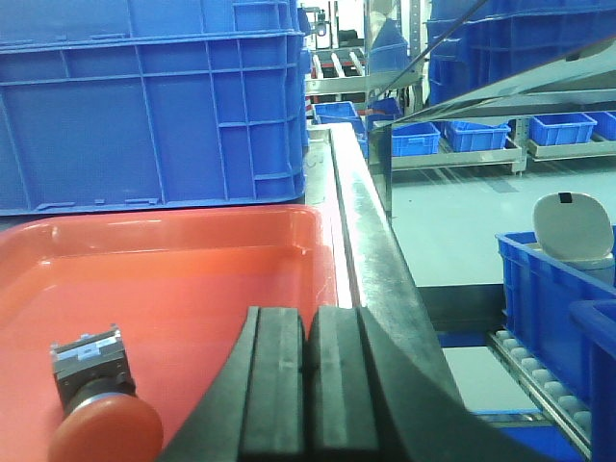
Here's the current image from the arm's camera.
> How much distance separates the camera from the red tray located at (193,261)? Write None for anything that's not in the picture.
About 14.7 inches.
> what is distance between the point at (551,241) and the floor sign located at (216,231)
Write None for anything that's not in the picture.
None
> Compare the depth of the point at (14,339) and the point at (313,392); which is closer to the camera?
The point at (313,392).
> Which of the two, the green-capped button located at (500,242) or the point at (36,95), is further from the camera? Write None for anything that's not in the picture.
None
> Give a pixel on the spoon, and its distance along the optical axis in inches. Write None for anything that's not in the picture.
None
